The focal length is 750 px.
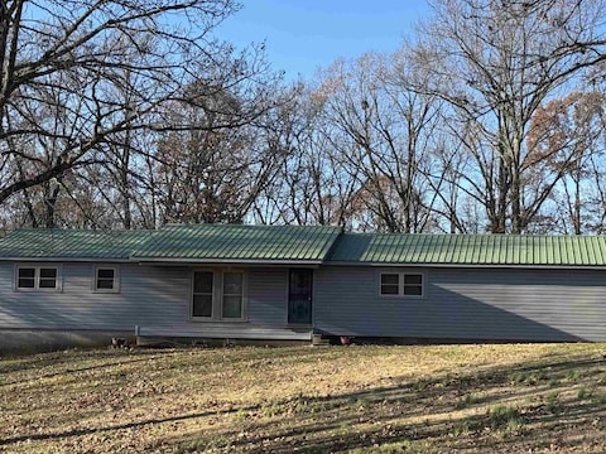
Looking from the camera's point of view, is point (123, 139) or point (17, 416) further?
point (123, 139)

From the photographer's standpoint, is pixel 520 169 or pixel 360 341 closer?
pixel 360 341

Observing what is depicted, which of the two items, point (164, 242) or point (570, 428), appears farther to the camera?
point (164, 242)

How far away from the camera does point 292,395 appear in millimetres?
11862

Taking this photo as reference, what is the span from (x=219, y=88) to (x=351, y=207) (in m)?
27.3

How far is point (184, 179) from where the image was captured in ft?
44.8

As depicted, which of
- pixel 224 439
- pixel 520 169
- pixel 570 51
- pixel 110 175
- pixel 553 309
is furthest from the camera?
pixel 520 169

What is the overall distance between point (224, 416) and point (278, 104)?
5946 millimetres

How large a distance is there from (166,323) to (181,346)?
0.87 m

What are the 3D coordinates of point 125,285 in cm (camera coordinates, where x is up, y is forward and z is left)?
(-173, 2214, 523)

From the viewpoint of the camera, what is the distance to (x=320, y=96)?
3993 centimetres

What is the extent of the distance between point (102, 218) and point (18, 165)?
11609 millimetres

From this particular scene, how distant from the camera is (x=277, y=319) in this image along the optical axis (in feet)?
69.7

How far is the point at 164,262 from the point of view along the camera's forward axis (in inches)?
833

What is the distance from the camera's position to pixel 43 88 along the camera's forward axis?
15224mm

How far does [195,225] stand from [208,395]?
11.9m

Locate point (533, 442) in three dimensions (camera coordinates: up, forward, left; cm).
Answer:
(-228, 786, -245)

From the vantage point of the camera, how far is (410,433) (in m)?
8.86

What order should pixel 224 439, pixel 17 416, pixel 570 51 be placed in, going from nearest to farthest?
pixel 570 51
pixel 224 439
pixel 17 416

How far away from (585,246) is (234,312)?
10.1 metres

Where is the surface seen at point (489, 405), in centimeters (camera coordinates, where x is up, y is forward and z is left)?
(-236, 982, -246)

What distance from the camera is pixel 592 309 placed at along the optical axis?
65.0ft

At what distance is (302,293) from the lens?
21.4 meters
